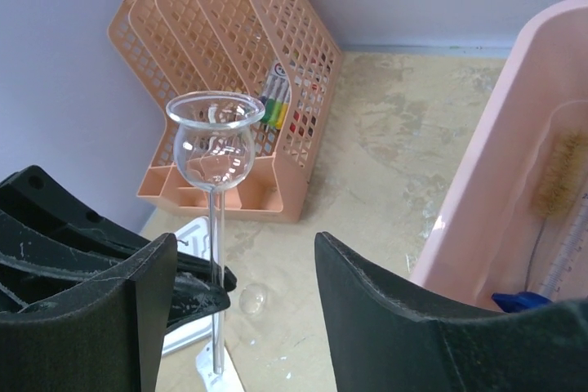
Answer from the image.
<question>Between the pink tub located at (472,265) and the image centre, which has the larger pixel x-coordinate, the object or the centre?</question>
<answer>the object</answer>
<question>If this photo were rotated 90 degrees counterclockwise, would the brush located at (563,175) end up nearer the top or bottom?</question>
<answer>top</answer>
